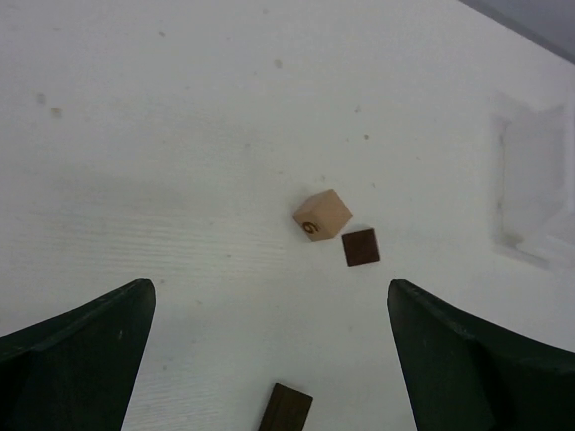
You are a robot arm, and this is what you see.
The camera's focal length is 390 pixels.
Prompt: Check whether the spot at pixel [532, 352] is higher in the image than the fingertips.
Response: No.

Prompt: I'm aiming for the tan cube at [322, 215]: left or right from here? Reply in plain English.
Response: The answer is right.

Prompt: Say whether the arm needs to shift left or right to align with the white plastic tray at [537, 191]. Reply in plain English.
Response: For the white plastic tray at [537, 191], it's right.

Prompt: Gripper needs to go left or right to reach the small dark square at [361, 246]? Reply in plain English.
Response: The small dark square at [361, 246]? right.

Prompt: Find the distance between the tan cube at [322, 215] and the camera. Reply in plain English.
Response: That's 0.309 m.

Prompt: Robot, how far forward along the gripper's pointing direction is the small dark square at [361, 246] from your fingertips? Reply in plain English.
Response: Still 0.152 m.

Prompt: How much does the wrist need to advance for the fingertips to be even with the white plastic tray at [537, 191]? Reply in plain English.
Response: Around 0.253 m forward.

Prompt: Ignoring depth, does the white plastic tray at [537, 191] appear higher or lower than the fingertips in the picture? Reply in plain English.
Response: In the picture, the white plastic tray at [537, 191] appears higher than the fingertips.

